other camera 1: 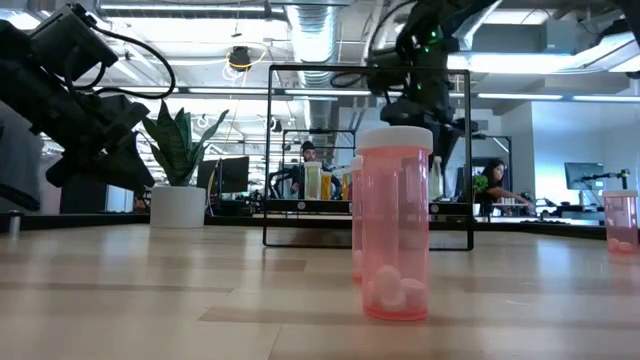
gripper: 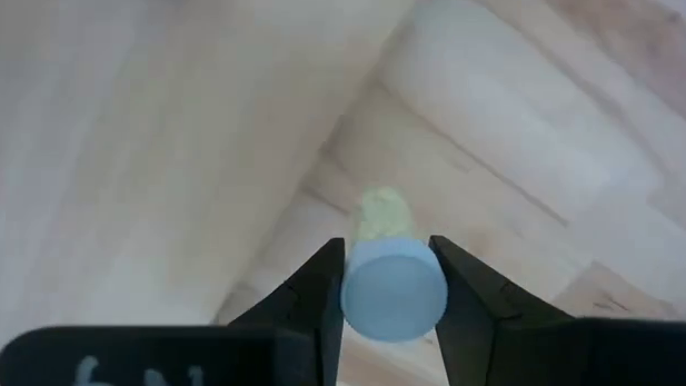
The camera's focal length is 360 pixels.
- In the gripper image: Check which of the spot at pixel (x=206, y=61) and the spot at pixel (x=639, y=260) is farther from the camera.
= spot at pixel (x=639, y=260)
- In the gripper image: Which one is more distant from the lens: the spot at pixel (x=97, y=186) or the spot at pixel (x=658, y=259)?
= spot at pixel (x=658, y=259)
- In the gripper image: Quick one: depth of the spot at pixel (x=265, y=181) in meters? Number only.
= 0.159
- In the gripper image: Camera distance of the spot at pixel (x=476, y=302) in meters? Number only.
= 0.069
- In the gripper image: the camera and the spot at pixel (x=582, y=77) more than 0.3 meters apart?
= no
